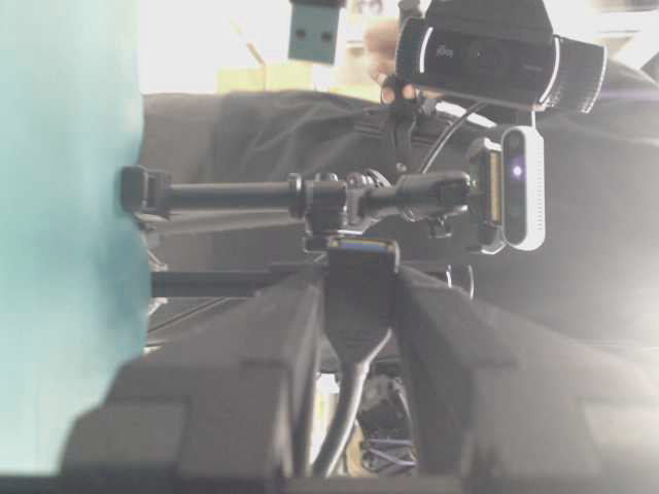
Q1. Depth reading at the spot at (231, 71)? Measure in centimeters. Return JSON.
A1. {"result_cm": 343.6}

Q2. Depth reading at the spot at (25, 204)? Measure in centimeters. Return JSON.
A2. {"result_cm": 36.7}

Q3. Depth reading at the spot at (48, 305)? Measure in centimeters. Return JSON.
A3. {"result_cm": 39.2}

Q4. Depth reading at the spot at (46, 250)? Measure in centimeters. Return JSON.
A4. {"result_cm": 39.1}

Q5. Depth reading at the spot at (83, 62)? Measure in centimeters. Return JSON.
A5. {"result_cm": 43.7}

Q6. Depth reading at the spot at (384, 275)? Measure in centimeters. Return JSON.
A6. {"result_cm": 15.8}

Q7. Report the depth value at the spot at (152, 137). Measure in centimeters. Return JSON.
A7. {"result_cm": 102.0}

